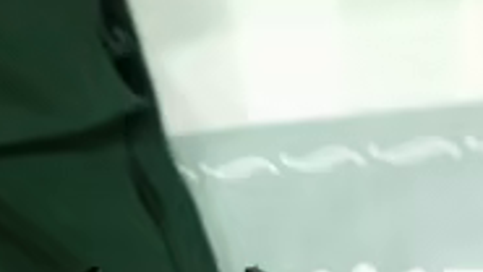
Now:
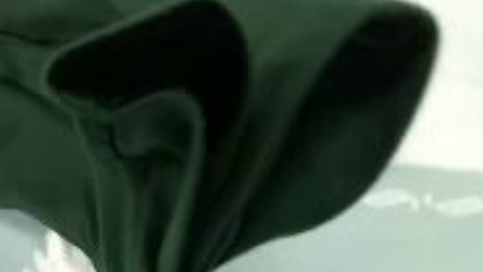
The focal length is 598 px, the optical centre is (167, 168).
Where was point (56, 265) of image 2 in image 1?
out of view
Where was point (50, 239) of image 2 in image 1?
out of view
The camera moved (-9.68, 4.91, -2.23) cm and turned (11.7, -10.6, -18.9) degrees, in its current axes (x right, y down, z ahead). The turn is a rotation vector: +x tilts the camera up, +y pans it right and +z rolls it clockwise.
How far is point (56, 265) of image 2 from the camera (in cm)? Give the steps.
In image 1: out of view, so can't triangulate
Depth ≈ 42.8 cm
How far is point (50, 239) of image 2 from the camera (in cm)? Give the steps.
In image 1: out of view, so can't triangulate
Depth ≈ 42.5 cm
